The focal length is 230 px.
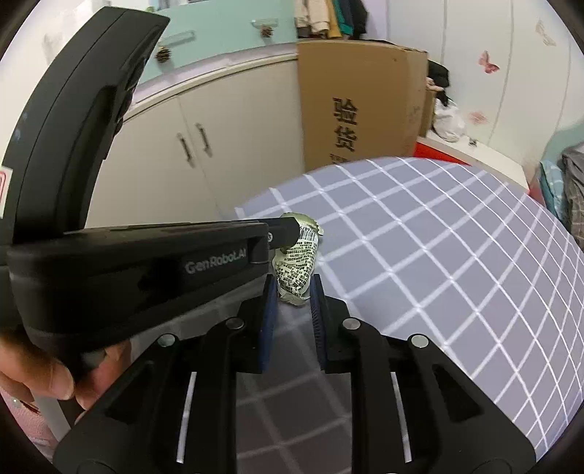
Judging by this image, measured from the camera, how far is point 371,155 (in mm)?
810

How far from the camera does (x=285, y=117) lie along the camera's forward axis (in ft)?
2.851

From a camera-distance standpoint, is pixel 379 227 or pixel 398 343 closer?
pixel 398 343

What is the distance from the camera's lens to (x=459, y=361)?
0.092 metres

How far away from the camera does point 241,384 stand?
103 mm

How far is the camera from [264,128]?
2.698 feet

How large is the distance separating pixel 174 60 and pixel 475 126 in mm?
1485

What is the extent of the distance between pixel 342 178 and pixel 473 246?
14.3cm

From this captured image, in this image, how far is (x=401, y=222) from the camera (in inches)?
6.81

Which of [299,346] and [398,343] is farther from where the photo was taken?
[299,346]

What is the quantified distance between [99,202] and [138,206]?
13.7cm

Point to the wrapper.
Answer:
(298, 263)

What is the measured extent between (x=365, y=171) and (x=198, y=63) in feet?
2.368

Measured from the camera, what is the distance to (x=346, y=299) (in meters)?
0.135

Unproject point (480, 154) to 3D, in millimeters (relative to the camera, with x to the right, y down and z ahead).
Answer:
(971, -367, 816)

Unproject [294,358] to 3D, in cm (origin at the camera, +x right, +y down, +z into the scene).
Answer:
(0.1, 7.7, 11.3)

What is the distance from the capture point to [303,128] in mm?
955

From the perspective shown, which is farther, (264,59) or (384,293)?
(264,59)
